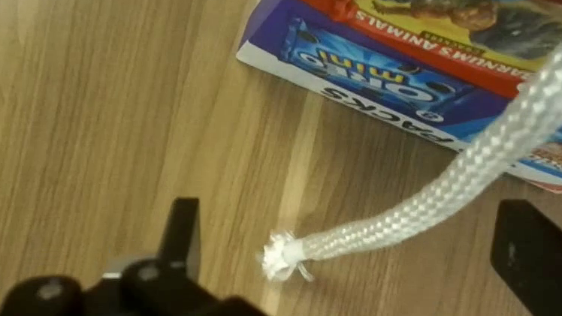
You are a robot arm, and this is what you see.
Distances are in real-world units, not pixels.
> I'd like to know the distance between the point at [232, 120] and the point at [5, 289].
approximately 157mm
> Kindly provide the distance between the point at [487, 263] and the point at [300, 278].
approximately 132mm
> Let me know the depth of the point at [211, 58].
approximately 331mm
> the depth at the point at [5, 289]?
approximately 289mm
